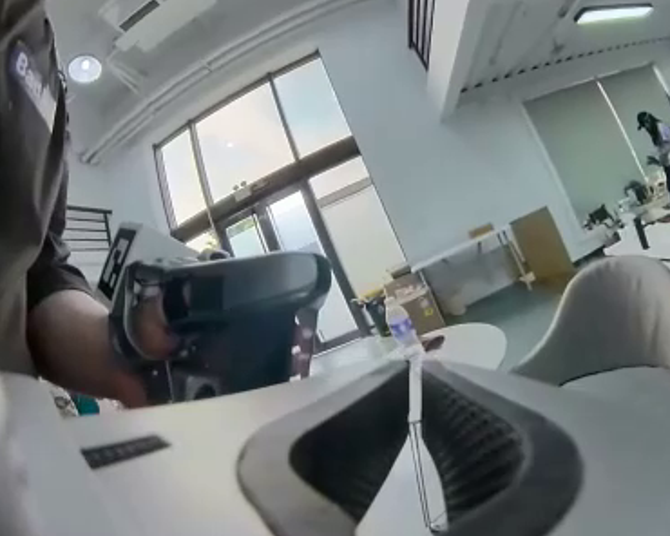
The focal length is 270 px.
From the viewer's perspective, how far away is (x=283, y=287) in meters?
0.154

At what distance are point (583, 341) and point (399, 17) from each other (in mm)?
4609

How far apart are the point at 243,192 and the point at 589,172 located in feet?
16.894

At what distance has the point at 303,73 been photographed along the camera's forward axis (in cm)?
366.8

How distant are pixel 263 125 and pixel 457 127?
2.869 m

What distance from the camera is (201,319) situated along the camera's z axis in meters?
0.161

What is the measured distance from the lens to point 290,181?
385.2 cm

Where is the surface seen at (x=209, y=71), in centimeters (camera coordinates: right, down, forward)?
(-211.4, -287.5, 359.5)

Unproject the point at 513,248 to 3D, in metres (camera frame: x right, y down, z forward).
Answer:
(2.155, -0.183, 2.871)

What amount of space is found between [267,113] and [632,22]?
573.1cm

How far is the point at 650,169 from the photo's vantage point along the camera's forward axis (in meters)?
2.284

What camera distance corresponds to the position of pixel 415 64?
300.8 cm

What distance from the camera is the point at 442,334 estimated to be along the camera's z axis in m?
0.913

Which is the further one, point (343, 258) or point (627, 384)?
point (343, 258)

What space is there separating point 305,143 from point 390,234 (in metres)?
1.799

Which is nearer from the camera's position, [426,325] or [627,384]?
[627,384]

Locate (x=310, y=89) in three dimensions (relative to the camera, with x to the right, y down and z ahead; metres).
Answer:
(-0.487, -2.623, 3.659)

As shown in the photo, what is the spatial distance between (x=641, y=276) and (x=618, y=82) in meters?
5.260

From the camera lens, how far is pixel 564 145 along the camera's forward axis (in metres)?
2.695

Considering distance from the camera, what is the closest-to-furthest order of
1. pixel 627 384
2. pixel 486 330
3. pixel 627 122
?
pixel 627 384, pixel 486 330, pixel 627 122

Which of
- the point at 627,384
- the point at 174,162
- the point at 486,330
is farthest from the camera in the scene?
the point at 174,162

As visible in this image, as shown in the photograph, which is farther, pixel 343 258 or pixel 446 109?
pixel 343 258

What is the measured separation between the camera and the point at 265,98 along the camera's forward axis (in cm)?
388.2
